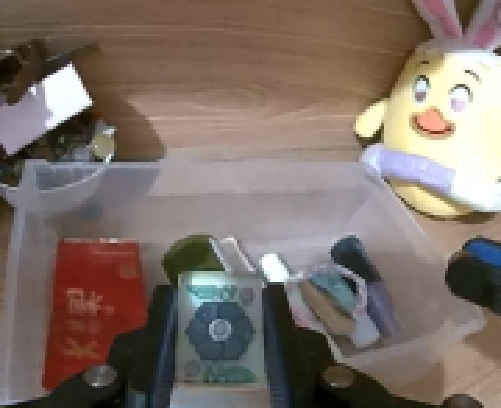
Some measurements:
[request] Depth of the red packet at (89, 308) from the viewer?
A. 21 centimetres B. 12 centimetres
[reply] A.
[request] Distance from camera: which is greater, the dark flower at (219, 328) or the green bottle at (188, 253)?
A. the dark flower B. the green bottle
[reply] B.
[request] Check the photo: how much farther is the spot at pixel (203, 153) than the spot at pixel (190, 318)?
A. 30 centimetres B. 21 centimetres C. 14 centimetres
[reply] A.
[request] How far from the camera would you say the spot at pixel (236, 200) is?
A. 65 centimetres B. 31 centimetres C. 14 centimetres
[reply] B.
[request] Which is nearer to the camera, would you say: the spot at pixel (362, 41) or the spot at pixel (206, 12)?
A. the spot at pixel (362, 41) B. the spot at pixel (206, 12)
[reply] B.
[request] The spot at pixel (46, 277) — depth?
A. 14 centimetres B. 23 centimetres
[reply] B.
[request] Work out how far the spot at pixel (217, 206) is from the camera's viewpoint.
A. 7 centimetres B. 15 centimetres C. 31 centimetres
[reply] C.
